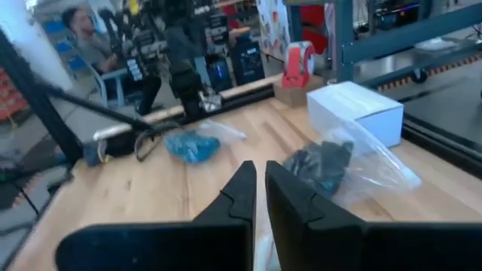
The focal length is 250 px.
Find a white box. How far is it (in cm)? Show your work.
Pixel: (343, 102)
Opposite edges: (307, 97), (400, 139)
Size in the image = √((400 - 307)² + (139 - 97)²) = 102 px
True size ≈ 18.5 cm
Distance from the camera = focal length × true size / size in the image = 250 × 18.5 / 102 = 45.3 cm
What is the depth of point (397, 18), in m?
2.668
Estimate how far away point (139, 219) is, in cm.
43.1
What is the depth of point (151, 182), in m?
0.519
